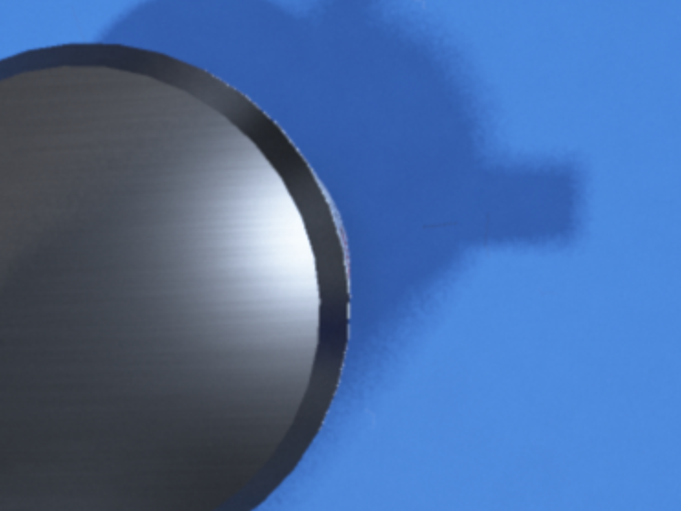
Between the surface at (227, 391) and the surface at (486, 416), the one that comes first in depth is the surface at (227, 391).
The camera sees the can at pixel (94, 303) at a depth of 11 centimetres.
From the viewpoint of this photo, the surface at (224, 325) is 11 centimetres away.
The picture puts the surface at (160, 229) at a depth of 11 centimetres.
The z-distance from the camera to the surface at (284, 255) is 11 centimetres.
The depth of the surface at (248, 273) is 11 centimetres.
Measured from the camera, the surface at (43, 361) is 11 centimetres away.
